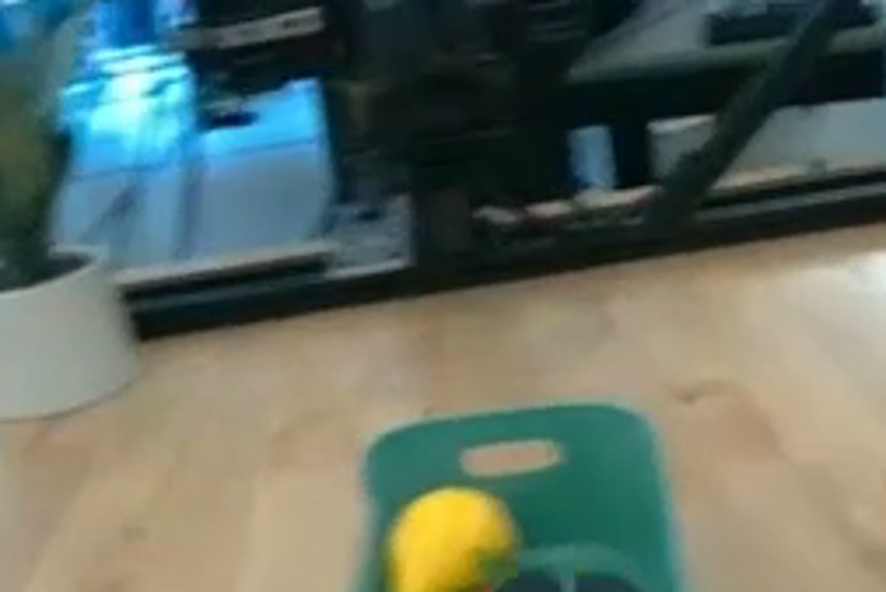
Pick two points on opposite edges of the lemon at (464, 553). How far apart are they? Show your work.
Real span ~ 4.6 cm
Edges: (386, 553), (516, 553)
Apparent span = 516 - 386 = 130 px
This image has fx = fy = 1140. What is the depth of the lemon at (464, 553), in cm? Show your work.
Distance = focal length * real span / apparent span = 1140 * 4.6 / 130 = 40.3 cm
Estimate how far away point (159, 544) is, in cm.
48.6
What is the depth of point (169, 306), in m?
0.74
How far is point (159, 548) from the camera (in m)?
0.49
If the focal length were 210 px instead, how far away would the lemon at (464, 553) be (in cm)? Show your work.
Distance = focal length * real span / apparent span = 210 * 4.6 / 130 = 7.4 cm
